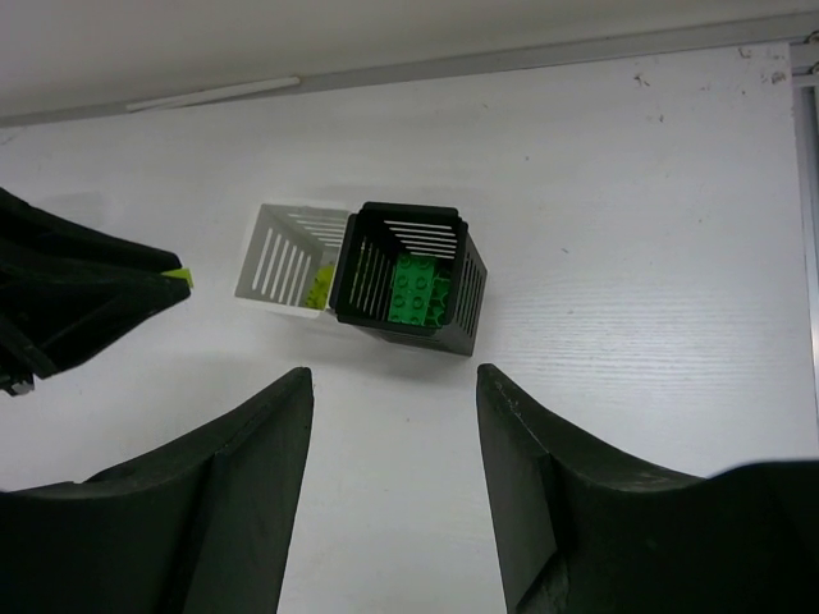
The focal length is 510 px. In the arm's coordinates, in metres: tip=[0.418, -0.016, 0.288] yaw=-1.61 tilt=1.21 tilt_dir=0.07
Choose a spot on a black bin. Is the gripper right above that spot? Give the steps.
Black bin: at (388, 236)
Going straight down, the gripper lands at: (503, 438)
Offset right in the picture ≈ -0.067 m
Offset up in the picture ≈ 0.145 m
Picture right, in the arm's axes = (cos(yaw), sin(yaw)) = (cos(-1.61), sin(-1.61)) = (-0.039, -0.999)
Picture up, in the arm's axes = (-sin(yaw), cos(yaw)) = (0.999, -0.039)
Move = offset right · picture right + offset up · picture up = -0.067 · (-0.039, -0.999) + 0.145 · (0.999, -0.039) = (0.147, 0.061) m
New position = tip + move = (0.418, -0.016) + (0.147, 0.061) = (0.565, 0.045) m
Length of the move = √(0.147² + 0.061²) = 0.159 m
Lined up (within 0.02 m)? 0.159 ≥ 0.02, so no
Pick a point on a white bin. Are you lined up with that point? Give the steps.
White bin: at (294, 242)
Going straight down, the gripper lands at: (503, 438)
Offset right in the picture ≈ -0.155 m
Offset up in the picture ≈ 0.161 m
Picture right, in the arm's axes = (cos(yaw), sin(yaw)) = (cos(-1.61), sin(-1.61)) = (-0.039, -0.999)
Picture up, in the arm's axes = (-sin(yaw), cos(yaw)) = (0.999, -0.039)
Move = offset right · picture right + offset up · picture up = -0.155 · (-0.039, -0.999) + 0.161 · (0.999, -0.039) = (0.167, 0.149) m
New position = tip + move = (0.418, -0.016) + (0.167, 0.149) = (0.585, 0.133) m
Length of the move = √(0.167² + 0.149²) = 0.224 m
Lined up (within 0.02 m)? 0.224 ≥ 0.02, so no
